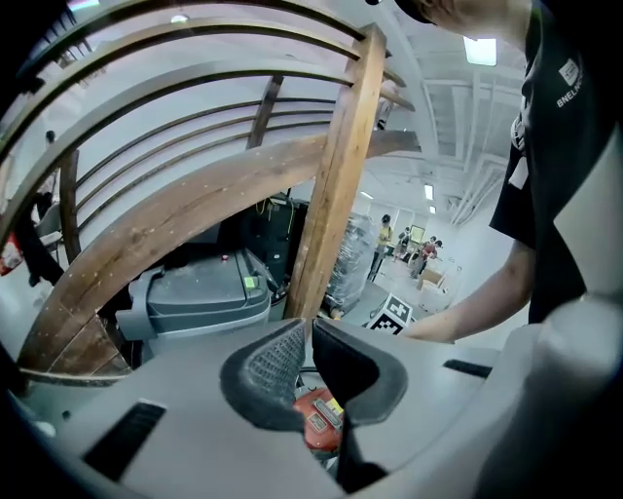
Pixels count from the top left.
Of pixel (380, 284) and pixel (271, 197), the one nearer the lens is pixel (271, 197).
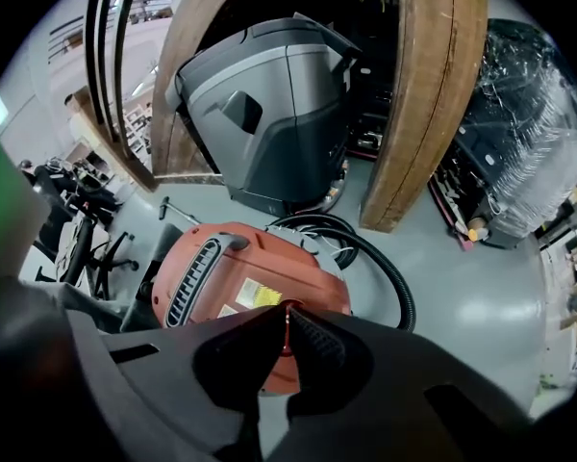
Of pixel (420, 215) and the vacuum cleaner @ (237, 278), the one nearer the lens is the vacuum cleaner @ (237, 278).
